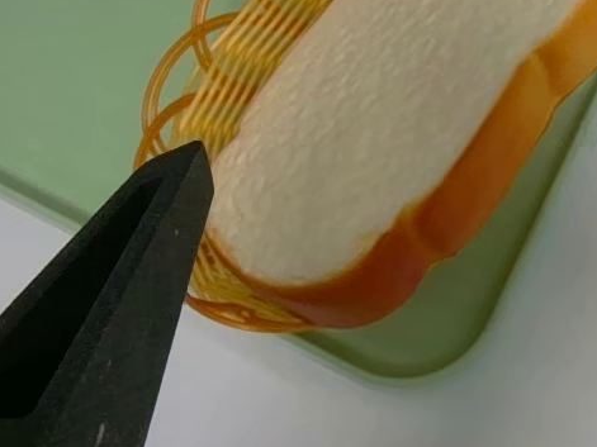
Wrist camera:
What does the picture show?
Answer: A slice of bread with a brown crust rests on a yellow woven basket over a green tray, with a black gripper finger at the left.
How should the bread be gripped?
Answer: Gently, so it isn't squashed.
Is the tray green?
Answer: Yes, it's light green.
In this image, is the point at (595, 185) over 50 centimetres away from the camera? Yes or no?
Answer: No.
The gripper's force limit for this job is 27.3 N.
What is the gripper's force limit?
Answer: The gripper's force limit is 27.3 N.
